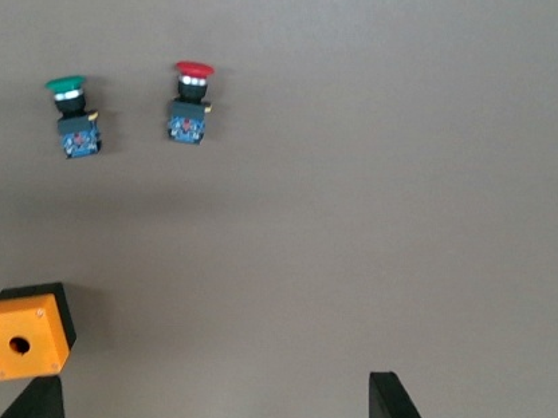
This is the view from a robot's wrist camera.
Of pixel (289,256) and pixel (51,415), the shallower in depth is pixel (51,415).
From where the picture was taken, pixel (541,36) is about 55 cm away.
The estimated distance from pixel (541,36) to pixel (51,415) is 58 cm.
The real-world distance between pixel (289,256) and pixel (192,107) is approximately 20 cm.
